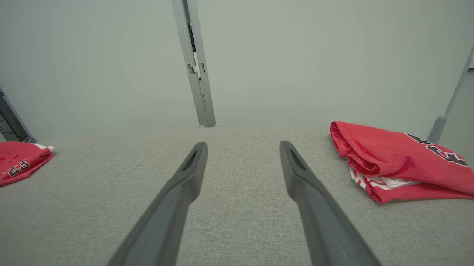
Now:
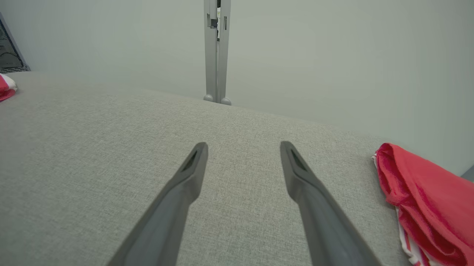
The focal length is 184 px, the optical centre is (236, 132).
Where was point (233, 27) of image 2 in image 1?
[210, 69]
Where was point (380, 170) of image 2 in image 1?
[332, 139]
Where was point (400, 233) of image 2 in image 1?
[351, 172]
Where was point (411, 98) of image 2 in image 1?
[360, 89]
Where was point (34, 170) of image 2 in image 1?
[101, 194]
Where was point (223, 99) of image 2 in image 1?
[215, 126]
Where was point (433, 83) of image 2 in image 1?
[372, 73]
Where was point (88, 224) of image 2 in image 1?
hidden
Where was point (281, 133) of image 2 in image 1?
[263, 135]
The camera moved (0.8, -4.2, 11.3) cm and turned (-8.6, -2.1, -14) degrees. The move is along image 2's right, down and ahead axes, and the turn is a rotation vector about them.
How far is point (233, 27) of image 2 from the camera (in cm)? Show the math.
Match in image 1: (210, 69)
Lens distortion: small
Corrected for the turn = (210, 69) rotated by (8.6, 2.1, 14) degrees = (236, 33)
Disparity in y = 33 - 27 = 6 px, too small to triangulate
Estimated depth ~ 55.3 cm
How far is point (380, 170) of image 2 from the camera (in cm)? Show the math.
Match in image 1: (332, 139)
Lens distortion: small
Corrected for the turn = (332, 139) rotated by (8.6, 2.1, 14) degrees = (339, 136)
Disparity in x = 339 - 380 = -41 px
Pixels from centre = 339 - 236 = 103 px
Depth = (focal length * move right - pixels from centre * move ahead) / disparity = (184 * 0.8 - 103 * 11.3) / (-41) = (147.2 - 1163.9) / (-41) = -1016.7 / (-41) = 24.8 cm
